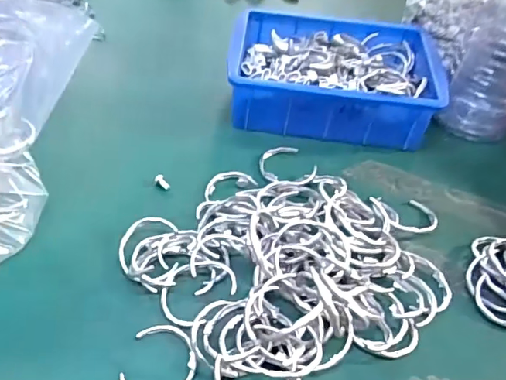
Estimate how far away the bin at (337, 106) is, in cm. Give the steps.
Opposite edges: (227, 67), (449, 92)
True size: about 27.8 cm
Size in the image = sqrt((449 - 227)^2 + (92 - 67)^2) = 223 px
Focal length: about 500 px
Distance from the camera = focal length * true size / size in the image = 500 * 27.8 / 223 = 62.3 cm
